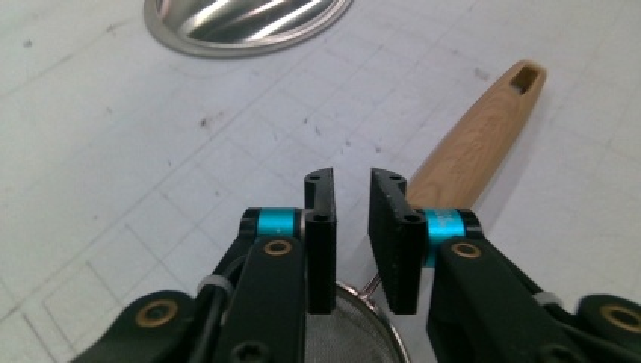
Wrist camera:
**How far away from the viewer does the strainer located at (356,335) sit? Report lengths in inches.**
3.7 inches

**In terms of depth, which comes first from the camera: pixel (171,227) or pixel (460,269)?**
Pixel (460,269)

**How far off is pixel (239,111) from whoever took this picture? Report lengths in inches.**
6.7 inches

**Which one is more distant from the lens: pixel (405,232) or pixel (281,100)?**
Pixel (281,100)

